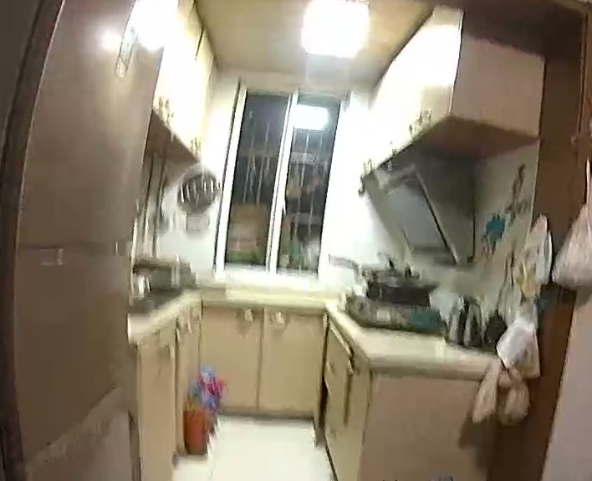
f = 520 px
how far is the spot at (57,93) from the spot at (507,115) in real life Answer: roughly 1.52 m
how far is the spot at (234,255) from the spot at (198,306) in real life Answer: roughly 0.77 m
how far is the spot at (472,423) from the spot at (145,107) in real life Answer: roughly 1.54 m
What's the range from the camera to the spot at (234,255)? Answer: roughly 3.78 m
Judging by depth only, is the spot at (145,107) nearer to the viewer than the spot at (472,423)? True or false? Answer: true
